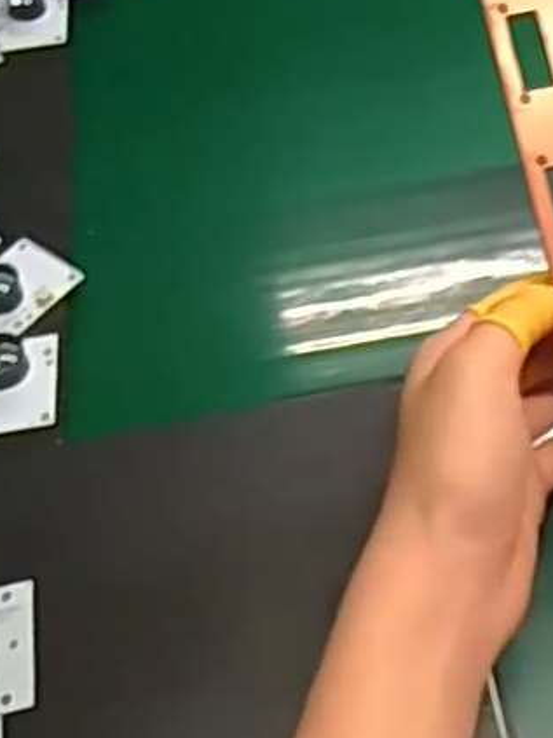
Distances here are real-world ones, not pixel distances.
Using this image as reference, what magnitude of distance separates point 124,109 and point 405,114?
21.6 centimetres

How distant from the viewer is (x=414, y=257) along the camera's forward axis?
50.2 centimetres

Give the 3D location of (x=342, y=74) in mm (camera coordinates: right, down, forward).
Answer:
(49, -219, 756)

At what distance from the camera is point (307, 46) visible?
0.74 meters

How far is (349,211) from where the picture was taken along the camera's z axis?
77.1 cm

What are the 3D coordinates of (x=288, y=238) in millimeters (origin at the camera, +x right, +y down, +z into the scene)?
(9, -96, 761)

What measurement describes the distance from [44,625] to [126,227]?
14.23 inches

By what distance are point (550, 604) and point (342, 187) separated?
1.439 feet

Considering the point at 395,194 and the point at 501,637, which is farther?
the point at 395,194

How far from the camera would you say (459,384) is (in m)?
0.32

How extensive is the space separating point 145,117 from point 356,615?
0.47 metres

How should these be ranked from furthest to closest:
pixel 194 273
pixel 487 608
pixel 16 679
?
pixel 194 273 > pixel 16 679 > pixel 487 608

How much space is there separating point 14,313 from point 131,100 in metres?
0.25

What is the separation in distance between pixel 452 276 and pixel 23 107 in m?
0.26

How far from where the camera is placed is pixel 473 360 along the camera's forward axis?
31.9cm

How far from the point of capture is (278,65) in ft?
2.42

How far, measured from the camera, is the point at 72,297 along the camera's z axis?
0.49 meters

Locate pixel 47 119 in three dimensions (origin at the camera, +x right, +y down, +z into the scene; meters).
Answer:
(-0.125, -0.137, 0.569)

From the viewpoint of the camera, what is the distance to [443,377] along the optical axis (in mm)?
320

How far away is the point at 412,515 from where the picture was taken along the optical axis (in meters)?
0.31

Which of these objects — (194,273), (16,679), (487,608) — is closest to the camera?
(487,608)

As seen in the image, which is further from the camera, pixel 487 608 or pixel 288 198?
pixel 288 198

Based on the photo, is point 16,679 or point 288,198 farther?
point 288,198
